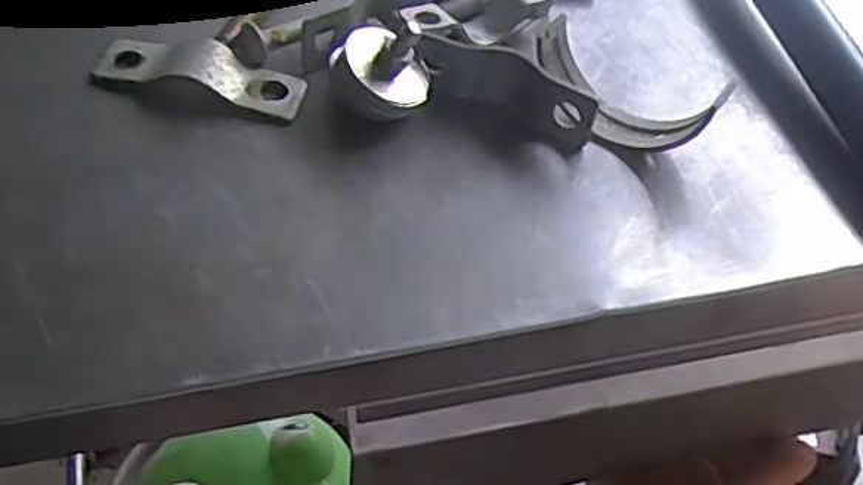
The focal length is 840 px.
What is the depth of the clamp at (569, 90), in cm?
27.4
